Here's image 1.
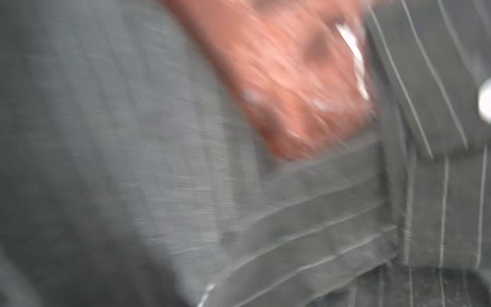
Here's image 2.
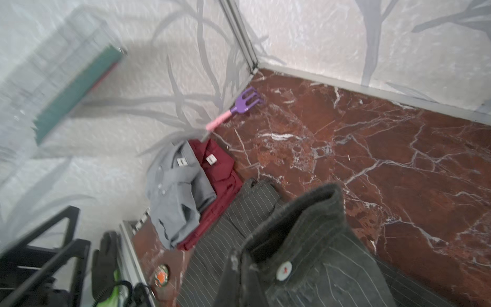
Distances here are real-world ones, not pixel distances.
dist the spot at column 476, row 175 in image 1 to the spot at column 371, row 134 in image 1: 1.7 inches
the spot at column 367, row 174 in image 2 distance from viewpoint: 14.8 inches
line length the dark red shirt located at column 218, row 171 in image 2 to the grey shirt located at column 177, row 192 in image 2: 4.9 inches
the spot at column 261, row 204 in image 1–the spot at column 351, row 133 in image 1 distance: 1.9 inches
